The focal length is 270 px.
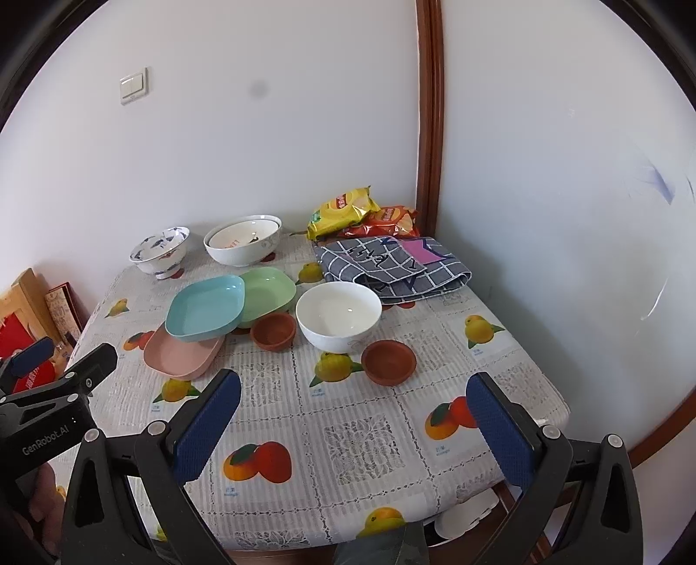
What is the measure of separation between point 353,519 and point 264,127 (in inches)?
30.97

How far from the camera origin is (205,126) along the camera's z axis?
1.661 feet

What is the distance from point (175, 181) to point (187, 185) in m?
0.042

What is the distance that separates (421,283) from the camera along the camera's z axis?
48.7 centimetres

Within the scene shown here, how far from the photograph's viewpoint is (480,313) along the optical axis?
448mm

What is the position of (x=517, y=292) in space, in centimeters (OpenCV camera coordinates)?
(36.7, -1.0, 52.3)

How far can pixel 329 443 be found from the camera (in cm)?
27.7

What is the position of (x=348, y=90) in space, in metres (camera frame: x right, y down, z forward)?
(-0.014, -0.545, 0.556)

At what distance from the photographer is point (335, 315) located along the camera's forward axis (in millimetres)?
419

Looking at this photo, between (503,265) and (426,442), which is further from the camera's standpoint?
(503,265)

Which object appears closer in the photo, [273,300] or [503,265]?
[273,300]

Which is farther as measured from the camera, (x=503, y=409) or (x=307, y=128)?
(x=307, y=128)

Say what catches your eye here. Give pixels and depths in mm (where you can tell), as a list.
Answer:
- green plate (267, 289): 508 mm
- pink plate (182, 352): 373 mm
- blue-patterned bowl (161, 252)
- folded checked cloth (391, 265): 522 mm
- plain white bowl (339, 315): 419 mm
- blue plate (206, 306): 417 mm

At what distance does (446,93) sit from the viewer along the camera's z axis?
551mm

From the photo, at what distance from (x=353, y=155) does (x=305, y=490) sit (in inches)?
29.44

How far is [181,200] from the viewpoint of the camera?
0.593 meters

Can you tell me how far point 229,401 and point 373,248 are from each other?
1.579 ft

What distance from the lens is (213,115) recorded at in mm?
498
